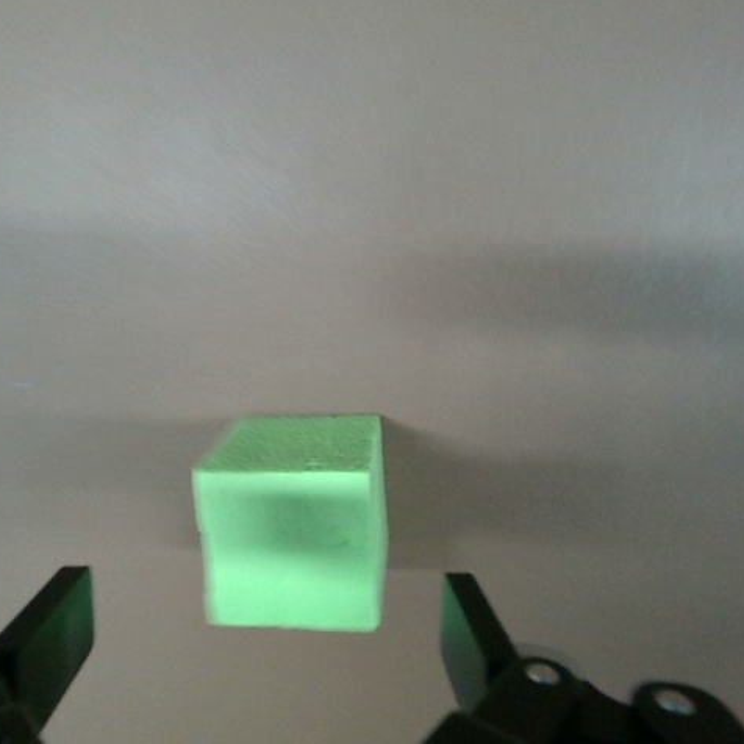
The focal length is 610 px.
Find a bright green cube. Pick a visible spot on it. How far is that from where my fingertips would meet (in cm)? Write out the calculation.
Where the fingertips would meet: pixel (268, 604), depth: about 16.4 cm
Bright green cube: pixel (289, 490), depth: about 20.0 cm
Ahead = object depth - fingertip depth = 20.0 - 16.4 = 3.6 cm
Right of the fingertips: about 0.5 cm
Down from the fingertips: about -2.4 cm
Straight-line distance = sqrt(ahead^2 + right^2 + down^2) = sqrt(3.6^2 + 0.5^2 + (-2.4)^2) = 4.4 cm
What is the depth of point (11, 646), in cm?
11.5
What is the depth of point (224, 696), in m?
0.298
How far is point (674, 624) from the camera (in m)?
0.256
